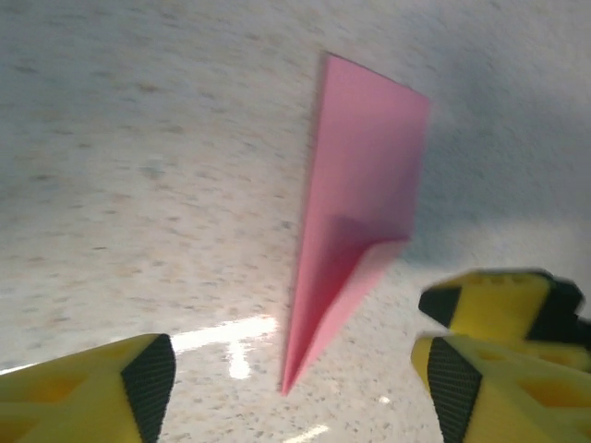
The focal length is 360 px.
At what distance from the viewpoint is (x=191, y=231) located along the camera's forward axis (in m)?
0.16

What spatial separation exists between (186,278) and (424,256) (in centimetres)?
17.7

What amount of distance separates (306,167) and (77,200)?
0.11 metres

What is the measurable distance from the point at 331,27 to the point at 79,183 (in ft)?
0.48

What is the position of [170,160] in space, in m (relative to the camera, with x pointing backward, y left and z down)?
(-0.155, 0.054, -0.026)

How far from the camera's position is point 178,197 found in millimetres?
159

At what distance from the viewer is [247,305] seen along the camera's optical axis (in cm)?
18.6

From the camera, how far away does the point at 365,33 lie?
205 mm

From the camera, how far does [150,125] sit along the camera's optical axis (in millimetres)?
148

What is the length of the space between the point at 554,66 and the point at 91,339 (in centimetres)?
43.2

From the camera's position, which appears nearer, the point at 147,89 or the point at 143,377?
the point at 143,377

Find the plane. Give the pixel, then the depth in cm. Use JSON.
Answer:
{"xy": [355, 212], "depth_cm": 22.1}

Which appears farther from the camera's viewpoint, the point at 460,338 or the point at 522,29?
the point at 522,29

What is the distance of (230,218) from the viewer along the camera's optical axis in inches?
6.87

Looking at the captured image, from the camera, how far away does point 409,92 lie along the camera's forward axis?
23.3cm

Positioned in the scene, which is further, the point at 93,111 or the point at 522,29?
the point at 522,29

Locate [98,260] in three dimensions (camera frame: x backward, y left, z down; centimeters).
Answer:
(-14.4, 8.0, 1.6)

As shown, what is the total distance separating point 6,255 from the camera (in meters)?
0.13
